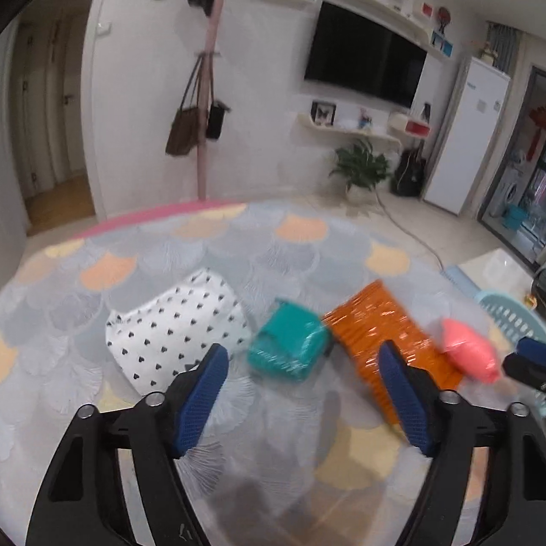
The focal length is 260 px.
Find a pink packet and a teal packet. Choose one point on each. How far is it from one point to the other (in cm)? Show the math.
Pink packet: pixel (470, 351), depth ≈ 15.3 cm
Teal packet: pixel (290, 345), depth ≈ 14.6 cm
Gap across the image ≈ 12.6 cm
Depth gap = 15.3 - 14.6 = 0.7 cm
Total distance = √(gap across the image² + depth gap²) = √(12.6² + 0.7²) = 12.6 cm
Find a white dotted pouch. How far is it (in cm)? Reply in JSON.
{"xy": [177, 330], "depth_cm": 14.1}
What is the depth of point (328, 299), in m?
0.21
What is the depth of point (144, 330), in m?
0.13
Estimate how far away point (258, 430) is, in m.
0.13
